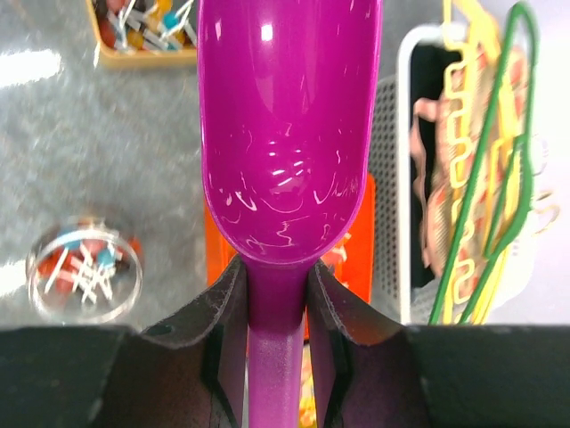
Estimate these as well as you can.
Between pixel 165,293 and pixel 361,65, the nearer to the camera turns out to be pixel 361,65.
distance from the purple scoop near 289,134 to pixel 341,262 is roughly 355 millimetres
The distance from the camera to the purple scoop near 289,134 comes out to 121 millimetres.
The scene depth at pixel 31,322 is 308 millimetres.
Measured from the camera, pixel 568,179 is 464 millimetres away.
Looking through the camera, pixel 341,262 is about 456 millimetres away.
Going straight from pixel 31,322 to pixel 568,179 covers 645 millimetres.
